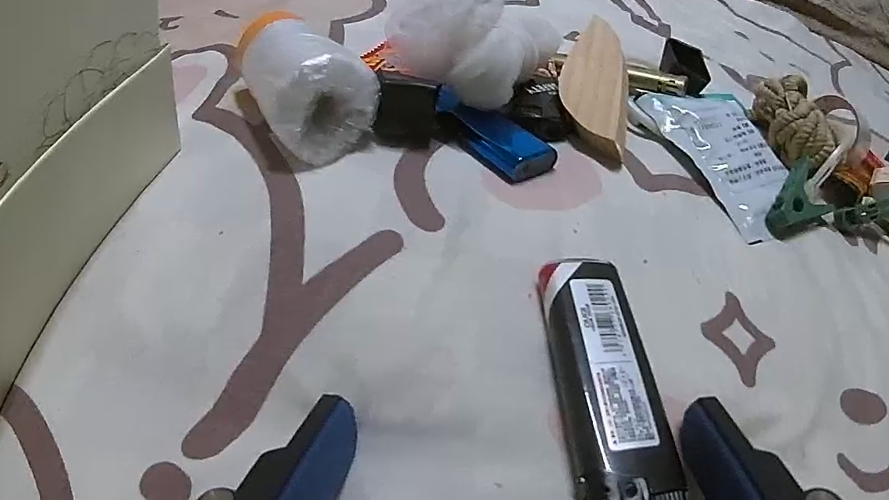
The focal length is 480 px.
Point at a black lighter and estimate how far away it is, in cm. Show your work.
Position in the image: (610, 405)
Edges: (558, 415), (659, 396)
Span in pixels = sqrt((659 - 558)**2 + (415 - 396)**2) = 103 px
Real span ~ 2.5 cm
Distance from the camera = focal length * real span / span in pixels = 480 * 2.5 / 103 = 11.7 cm
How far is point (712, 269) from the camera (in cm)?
16.0
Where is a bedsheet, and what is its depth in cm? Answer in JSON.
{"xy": [379, 333], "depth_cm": 11.9}
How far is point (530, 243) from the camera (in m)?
0.15
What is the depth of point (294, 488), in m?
0.07
